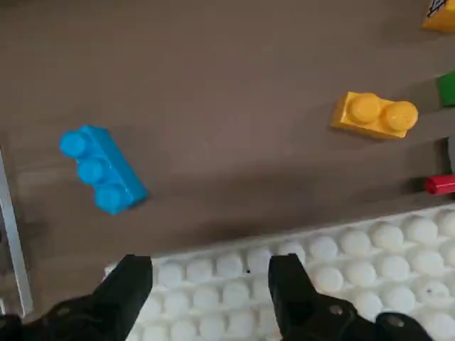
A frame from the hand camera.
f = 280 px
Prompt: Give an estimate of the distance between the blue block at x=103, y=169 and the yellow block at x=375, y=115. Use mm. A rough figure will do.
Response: Best guess: 261 millimetres.

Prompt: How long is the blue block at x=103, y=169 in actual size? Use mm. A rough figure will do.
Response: Roughly 95 millimetres at its longest.

